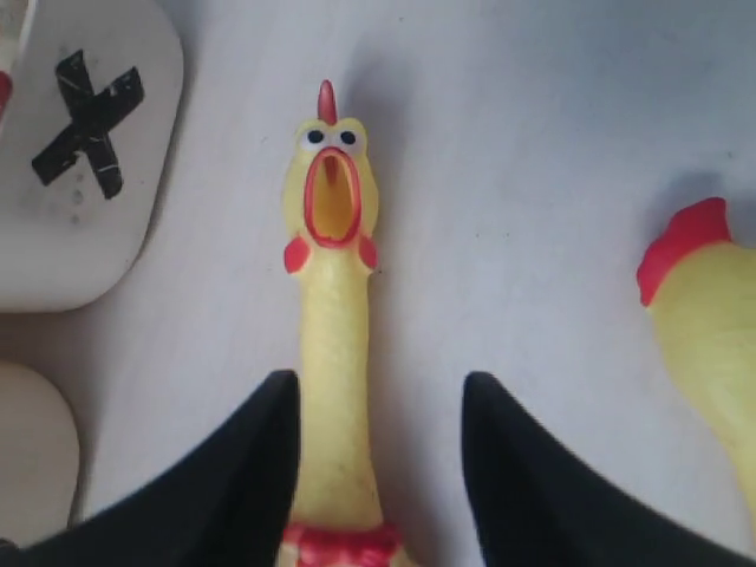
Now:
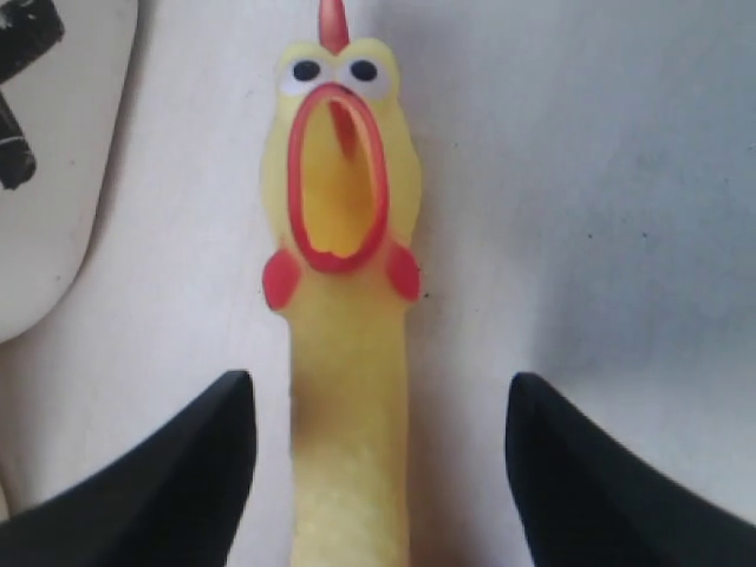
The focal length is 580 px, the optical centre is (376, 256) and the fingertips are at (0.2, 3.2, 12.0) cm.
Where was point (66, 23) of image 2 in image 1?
[145, 91]
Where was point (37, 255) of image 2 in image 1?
[117, 243]
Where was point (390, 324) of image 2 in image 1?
[360, 281]
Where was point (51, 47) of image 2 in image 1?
[136, 107]
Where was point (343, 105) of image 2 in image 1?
[336, 158]
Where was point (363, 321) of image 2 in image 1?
[345, 279]
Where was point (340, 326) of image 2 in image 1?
[332, 280]
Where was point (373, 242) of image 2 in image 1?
[351, 233]
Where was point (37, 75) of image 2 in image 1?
[127, 124]
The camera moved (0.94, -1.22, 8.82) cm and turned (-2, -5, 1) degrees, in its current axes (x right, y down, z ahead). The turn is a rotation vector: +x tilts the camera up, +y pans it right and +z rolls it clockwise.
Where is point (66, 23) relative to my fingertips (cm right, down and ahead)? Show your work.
Same point in image 1: (145, 91)
Lens distortion: small
With the camera's turn undone = (145, 91) rotated by (2, 5, -1) degrees = (197, 78)
Shift in x = 197 - 66 = 131 px
Pixels from centre = 197 - 376 = -179 px
Depth = (focal length * move right - pixels from centre * move ahead) / shift = (580 * 0.94 - (-179) * 8.82) / 131 = (545.2 - (-1578.78)) / 131 = 2123.98 / 131 = 16.2 cm
Right of the camera: about -8.5 cm
Down from the camera: about -6.4 cm
From the fingertips = (right, down, depth) - fingertips = (-8.5, -6.4, 16.2) - (0.2, 3.2, 12.0) = (-8.7, -9.6, 4.2) cm
Would the fingertips close on that exact spot? no
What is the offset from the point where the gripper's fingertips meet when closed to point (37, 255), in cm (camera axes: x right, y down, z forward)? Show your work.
Same point in image 1: (117, 243)
Lens distortion: small
With the camera's turn undone = (117, 243) rotated by (2, 5, -1) degrees = (175, 227)
Shift in x = 175 - 37 = 138 px
Pixels from centre = 175 - 376 = -201 px
Depth = (focal length * move right - pixels from centre * move ahead) / shift = (580 * 0.94 - (-201) * 8.82) / 138 = (545.2 - (-1772.82)) / 138 = 2318.02 / 138 = 16.8 cm
Right of the camera = (x - centre x) * depth / focal length = (37 - 376) * 16.8 / 580 = -9.8 cm
Down from the camera = (y - centre y) * depth / focal length = (255 - 256) * 16.8 / 580 = 0.0 cm
From the fingertips = (right, down, depth) - fingertips = (-9.8, 0.0, 16.8) - (0.2, 3.2, 12.0) = (-10.0, -3.2, 4.8) cm
Would the fingertips close on that exact spot? no
